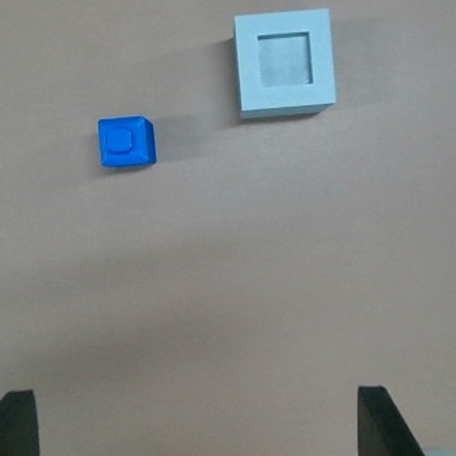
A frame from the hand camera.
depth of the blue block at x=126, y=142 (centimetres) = 51.5
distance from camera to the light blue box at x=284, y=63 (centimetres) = 51.6
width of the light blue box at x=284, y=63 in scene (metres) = 0.090
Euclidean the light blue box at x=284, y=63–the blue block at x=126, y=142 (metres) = 0.167
